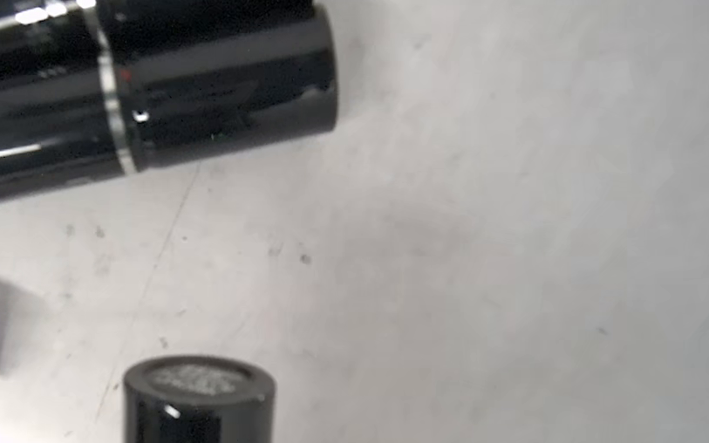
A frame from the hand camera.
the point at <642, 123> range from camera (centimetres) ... 13.3
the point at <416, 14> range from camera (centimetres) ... 12.6
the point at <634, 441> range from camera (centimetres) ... 13.3
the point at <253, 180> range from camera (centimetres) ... 12.0
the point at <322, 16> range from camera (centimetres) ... 10.8
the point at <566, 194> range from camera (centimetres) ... 13.0
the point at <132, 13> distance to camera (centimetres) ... 10.2
